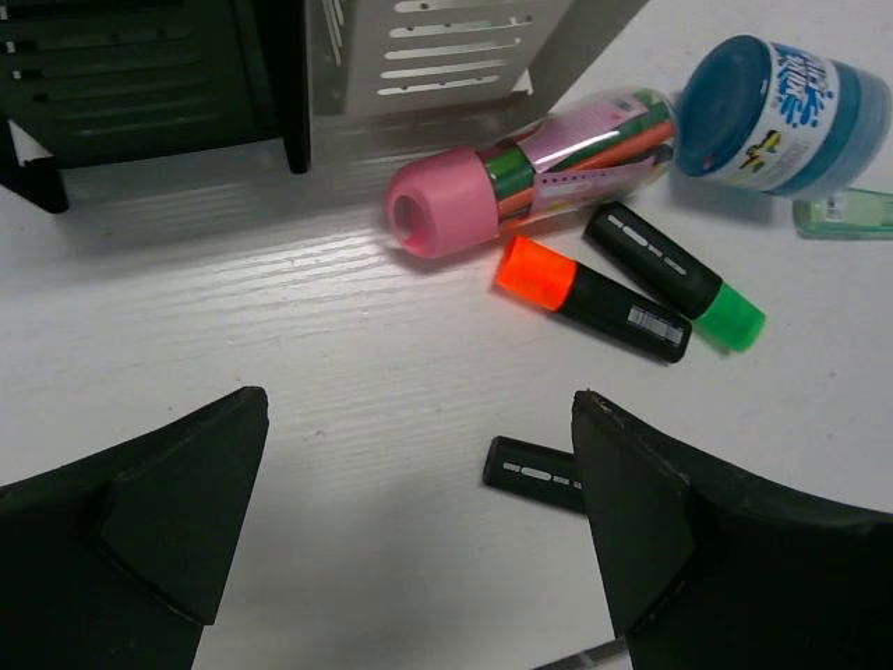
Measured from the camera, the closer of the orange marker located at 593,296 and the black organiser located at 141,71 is the black organiser.
